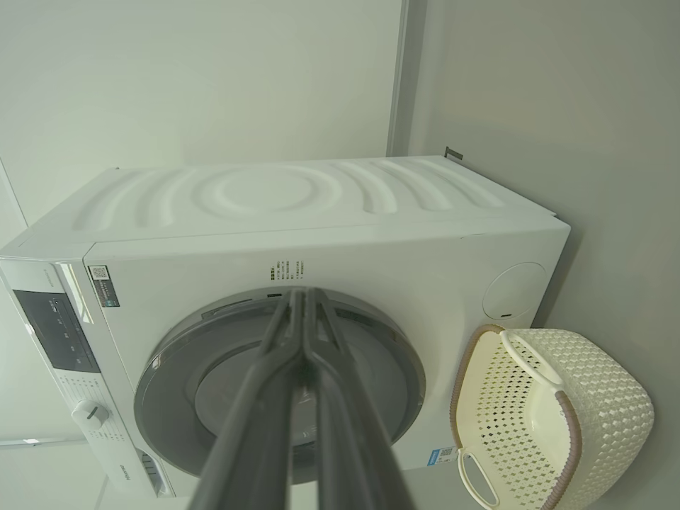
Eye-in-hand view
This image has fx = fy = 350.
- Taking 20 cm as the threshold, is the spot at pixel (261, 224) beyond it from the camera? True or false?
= True
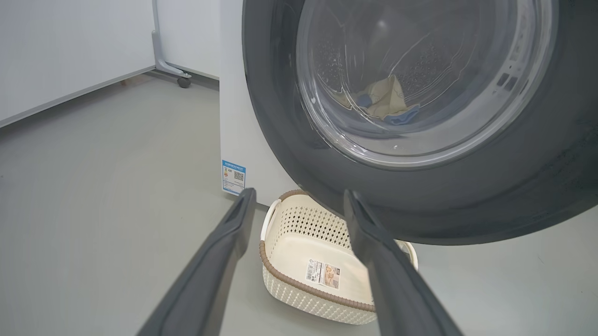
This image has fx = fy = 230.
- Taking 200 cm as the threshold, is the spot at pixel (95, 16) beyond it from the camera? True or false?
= False
